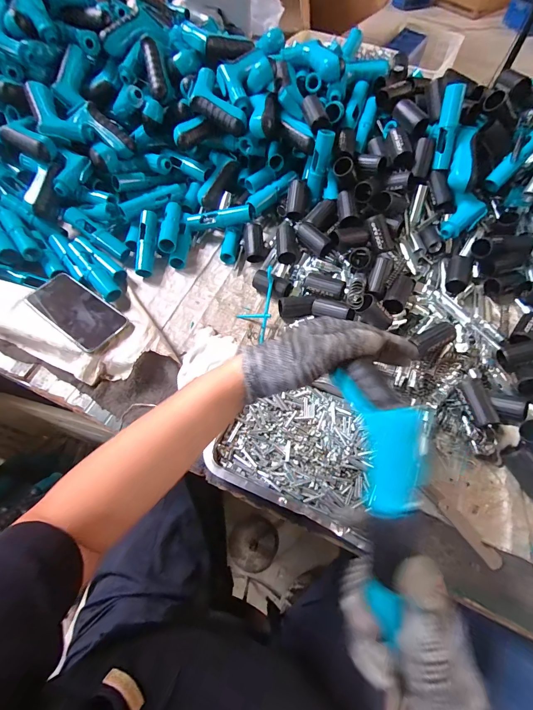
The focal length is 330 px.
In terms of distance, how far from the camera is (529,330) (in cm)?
52.3

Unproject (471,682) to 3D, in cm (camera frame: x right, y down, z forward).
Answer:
(14.6, 23.3, 23.6)

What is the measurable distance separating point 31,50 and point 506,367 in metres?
1.00

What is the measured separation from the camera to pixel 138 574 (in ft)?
1.56

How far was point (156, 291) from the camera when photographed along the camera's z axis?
58.5cm

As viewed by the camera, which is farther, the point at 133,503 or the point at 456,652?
the point at 133,503

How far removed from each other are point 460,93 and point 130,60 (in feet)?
1.94

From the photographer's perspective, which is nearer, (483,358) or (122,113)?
(483,358)

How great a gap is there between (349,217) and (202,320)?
0.31 m

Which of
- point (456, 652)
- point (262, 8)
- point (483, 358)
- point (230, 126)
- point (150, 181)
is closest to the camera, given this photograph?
point (456, 652)

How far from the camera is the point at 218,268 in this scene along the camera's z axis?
24.30 inches

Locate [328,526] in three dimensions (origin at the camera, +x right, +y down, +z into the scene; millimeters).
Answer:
(73, 203, 391)

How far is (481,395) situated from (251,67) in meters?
0.67

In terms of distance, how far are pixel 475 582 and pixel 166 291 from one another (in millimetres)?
602

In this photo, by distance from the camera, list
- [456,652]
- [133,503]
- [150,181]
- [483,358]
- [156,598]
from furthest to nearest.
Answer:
1. [150,181]
2. [483,358]
3. [156,598]
4. [133,503]
5. [456,652]

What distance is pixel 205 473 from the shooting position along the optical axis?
0.44 m

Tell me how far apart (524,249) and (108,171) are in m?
0.76

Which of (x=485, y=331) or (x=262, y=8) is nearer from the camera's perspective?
(x=485, y=331)

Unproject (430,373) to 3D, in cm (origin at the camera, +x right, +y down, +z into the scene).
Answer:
(24.7, 2.7, 49.9)

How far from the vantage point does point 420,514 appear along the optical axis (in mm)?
410

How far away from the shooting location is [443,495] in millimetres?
428

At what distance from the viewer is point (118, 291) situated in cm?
54.4

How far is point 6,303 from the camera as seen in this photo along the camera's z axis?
0.51 m
